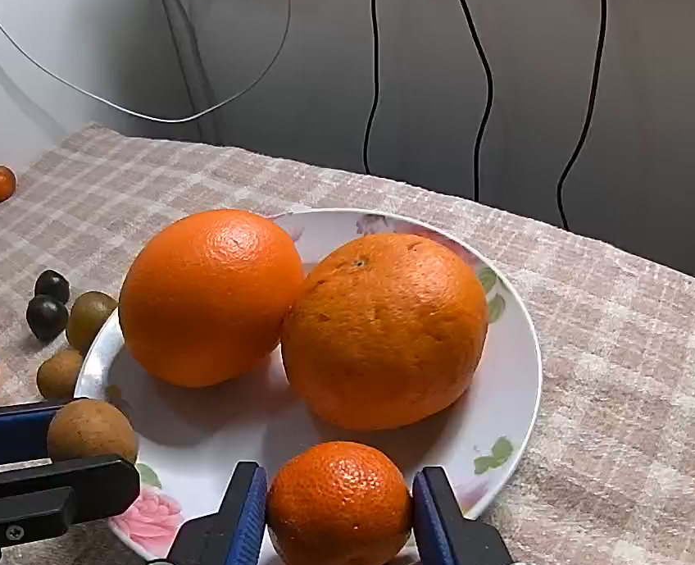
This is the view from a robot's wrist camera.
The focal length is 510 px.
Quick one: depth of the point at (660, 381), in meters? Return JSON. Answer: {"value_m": 0.189}
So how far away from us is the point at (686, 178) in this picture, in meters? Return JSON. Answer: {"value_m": 0.312}
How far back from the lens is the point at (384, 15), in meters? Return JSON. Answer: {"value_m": 0.391}
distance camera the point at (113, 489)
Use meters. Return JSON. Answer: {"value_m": 0.117}
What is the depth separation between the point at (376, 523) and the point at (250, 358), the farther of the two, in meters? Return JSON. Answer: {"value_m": 0.078}
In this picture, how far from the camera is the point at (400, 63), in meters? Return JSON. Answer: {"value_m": 0.413}
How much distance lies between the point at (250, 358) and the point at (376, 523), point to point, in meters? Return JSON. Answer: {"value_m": 0.093}
